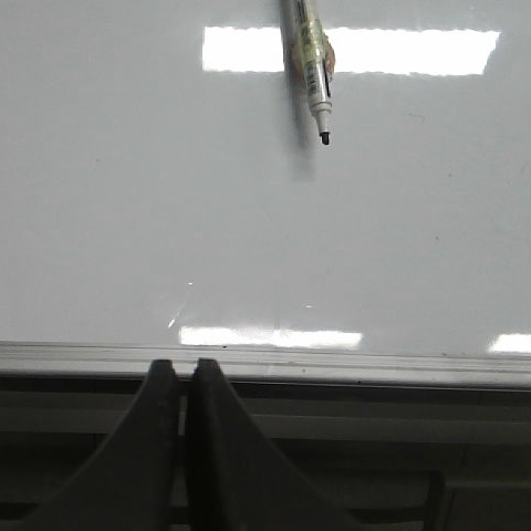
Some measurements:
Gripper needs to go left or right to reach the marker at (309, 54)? right
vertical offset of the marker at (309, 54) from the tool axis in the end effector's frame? up 6.2 cm
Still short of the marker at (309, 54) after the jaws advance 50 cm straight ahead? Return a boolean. false
